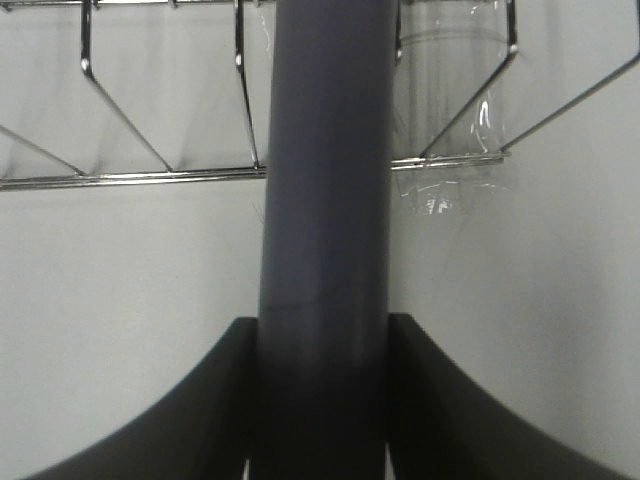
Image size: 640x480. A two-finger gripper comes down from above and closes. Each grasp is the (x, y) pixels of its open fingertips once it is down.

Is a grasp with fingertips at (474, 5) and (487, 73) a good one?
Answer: No

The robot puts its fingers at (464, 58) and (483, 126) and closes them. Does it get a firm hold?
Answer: Yes

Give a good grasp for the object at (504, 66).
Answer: [[453, 71], [503, 111]]

